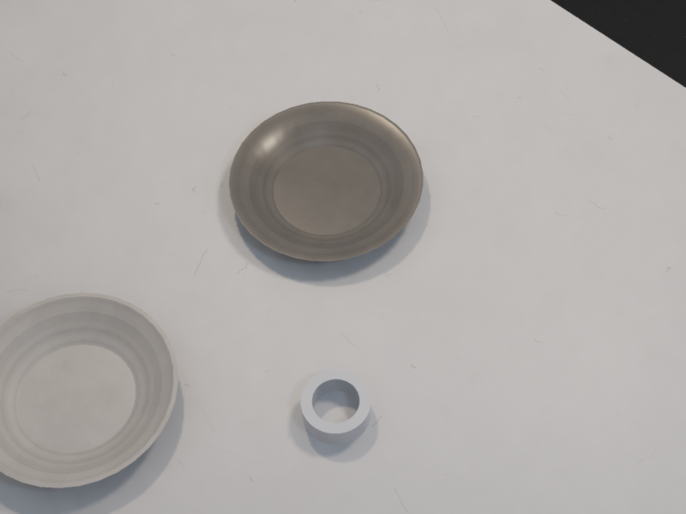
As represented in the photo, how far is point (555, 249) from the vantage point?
891 millimetres

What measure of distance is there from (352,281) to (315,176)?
0.308ft

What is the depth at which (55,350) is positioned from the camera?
2.807 feet

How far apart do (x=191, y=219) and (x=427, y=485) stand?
0.270 meters

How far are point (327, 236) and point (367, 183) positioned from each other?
0.056 metres

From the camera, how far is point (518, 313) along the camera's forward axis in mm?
865

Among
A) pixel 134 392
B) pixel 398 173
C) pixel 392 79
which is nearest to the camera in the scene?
pixel 134 392

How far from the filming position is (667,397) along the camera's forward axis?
82.8 centimetres

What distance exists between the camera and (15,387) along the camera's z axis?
0.840 m

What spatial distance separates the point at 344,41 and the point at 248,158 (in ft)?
0.484

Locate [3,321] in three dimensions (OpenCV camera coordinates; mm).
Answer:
(-244, 46, 874)

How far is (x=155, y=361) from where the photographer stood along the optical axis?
83.7 cm

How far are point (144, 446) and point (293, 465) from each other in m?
0.099

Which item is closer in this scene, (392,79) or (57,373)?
(57,373)

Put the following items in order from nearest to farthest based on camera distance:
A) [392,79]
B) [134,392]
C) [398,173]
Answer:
1. [134,392]
2. [398,173]
3. [392,79]

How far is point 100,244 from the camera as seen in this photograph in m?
0.905

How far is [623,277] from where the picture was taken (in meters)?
0.878

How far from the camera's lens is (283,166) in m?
0.932

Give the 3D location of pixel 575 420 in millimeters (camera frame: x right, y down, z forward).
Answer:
(157, 110, 822)

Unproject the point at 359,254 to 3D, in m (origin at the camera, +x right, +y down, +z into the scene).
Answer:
(0.012, -0.002, 0.872)

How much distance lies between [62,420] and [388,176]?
0.977 ft

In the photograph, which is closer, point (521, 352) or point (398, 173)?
point (521, 352)

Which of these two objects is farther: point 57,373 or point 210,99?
point 210,99
